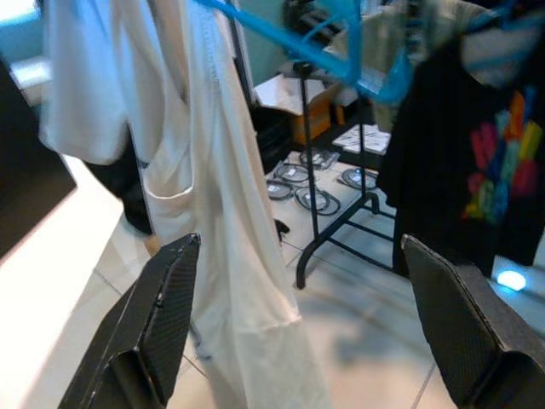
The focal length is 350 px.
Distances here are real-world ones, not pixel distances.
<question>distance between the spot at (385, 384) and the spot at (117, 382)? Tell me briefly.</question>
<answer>My estimate is 37.1 inches.</answer>
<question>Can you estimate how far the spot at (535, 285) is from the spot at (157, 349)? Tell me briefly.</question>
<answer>They're about 45.7 inches apart.</answer>
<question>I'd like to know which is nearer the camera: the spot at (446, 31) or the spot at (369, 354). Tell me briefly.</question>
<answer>It's the spot at (446, 31).</answer>
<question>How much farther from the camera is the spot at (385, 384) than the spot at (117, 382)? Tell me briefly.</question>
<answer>The spot at (385, 384) is farther by 30.9 inches.</answer>
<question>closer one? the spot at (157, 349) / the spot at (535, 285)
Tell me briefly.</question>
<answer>The spot at (157, 349), by the look of it.</answer>
